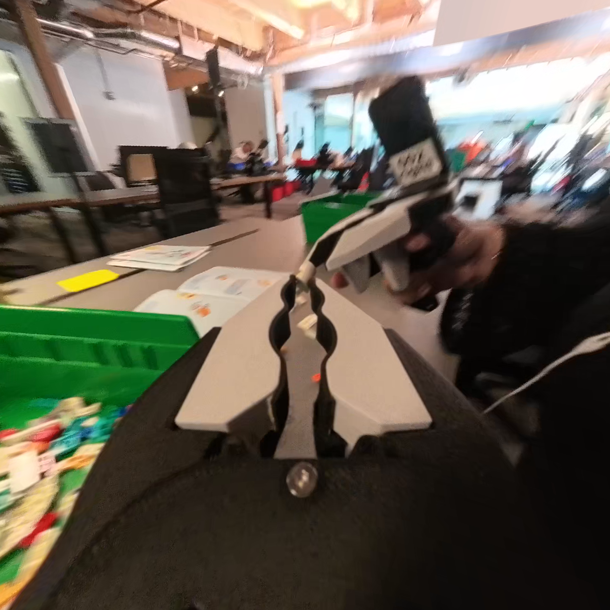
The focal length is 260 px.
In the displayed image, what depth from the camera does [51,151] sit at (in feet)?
5.14

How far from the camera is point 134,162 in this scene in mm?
2249

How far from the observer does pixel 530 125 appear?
399.2cm

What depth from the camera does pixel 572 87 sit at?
414.2 cm

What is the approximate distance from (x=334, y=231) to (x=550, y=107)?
6.59 meters

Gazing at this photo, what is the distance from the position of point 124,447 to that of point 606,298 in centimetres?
28.6

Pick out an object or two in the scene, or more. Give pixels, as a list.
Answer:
- open instruction booklet [214, 290]

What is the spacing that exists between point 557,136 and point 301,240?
5.41 m

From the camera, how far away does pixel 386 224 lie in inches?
6.31

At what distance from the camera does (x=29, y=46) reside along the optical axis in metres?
3.26

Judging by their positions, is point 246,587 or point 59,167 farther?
point 59,167

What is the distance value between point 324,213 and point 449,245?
438 mm

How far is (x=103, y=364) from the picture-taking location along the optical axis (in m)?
0.22

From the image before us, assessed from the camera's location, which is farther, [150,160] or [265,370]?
[150,160]

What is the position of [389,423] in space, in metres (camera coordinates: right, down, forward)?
(0.021, 0.030, 0.064)

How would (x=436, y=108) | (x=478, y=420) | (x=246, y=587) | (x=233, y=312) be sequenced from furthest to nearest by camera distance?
1. (x=436, y=108)
2. (x=233, y=312)
3. (x=478, y=420)
4. (x=246, y=587)

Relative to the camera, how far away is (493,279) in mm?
264

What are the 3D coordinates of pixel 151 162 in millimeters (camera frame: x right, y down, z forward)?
(-1410, -1305, 2344)
